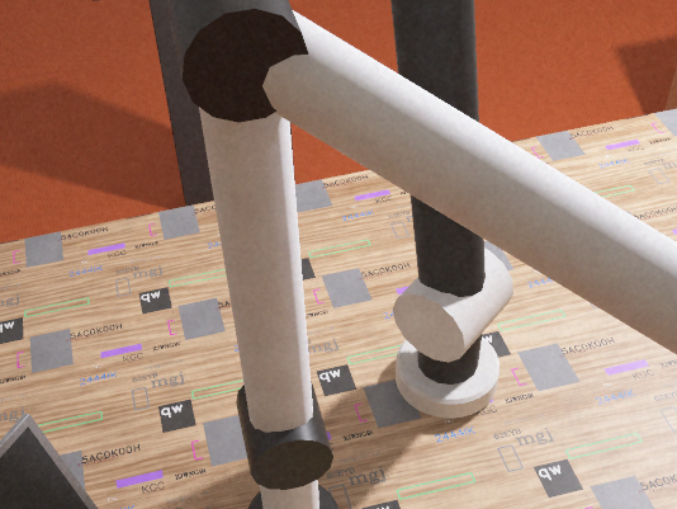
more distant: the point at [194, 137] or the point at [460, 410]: The point at [194, 137]
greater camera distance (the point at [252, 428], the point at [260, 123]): The point at [252, 428]
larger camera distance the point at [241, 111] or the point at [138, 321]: The point at [138, 321]
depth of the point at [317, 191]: 1428 millimeters
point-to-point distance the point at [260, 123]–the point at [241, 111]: 28 millimeters
